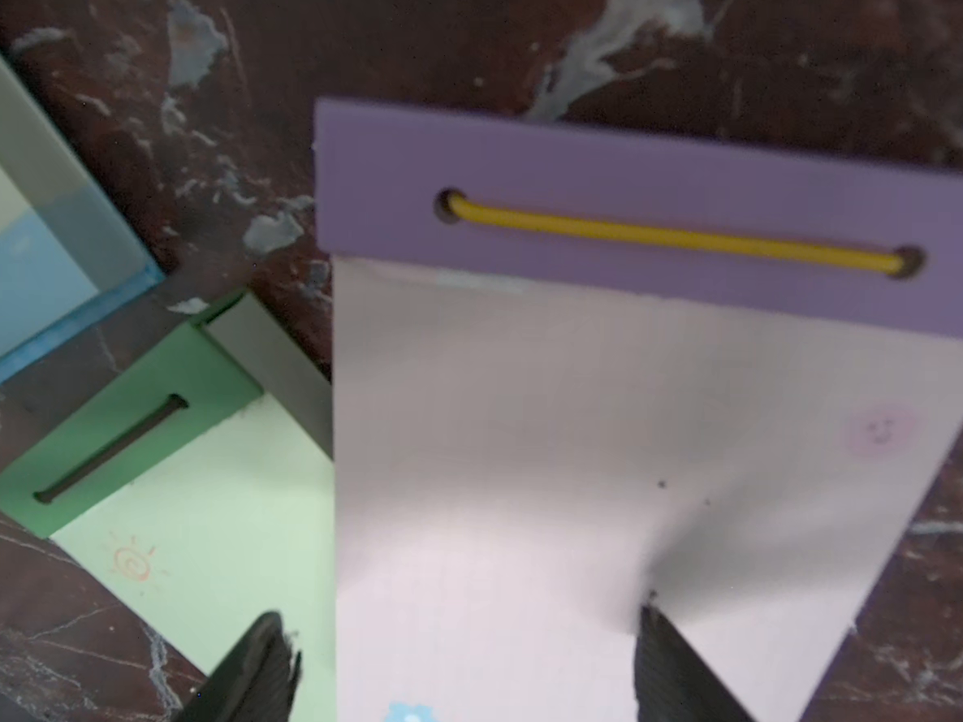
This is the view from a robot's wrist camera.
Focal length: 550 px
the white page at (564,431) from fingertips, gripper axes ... 2 centimetres to the right; 4 centimetres up; 1 centimetre forward
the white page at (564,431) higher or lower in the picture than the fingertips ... higher
